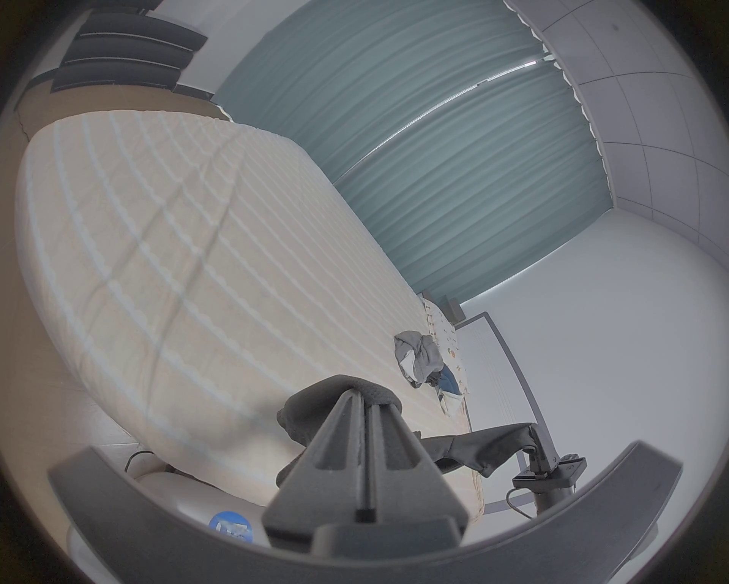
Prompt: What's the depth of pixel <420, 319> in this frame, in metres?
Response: Around 1.301 m.

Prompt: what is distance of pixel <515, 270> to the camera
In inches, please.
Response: 67.2 in.

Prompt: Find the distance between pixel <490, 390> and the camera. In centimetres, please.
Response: Looks like 108.8 cm.

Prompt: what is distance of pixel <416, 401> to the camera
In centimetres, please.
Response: It's about 67.7 cm away.

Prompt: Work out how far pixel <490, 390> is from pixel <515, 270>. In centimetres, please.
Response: 129.0 cm

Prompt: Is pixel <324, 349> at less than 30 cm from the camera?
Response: No

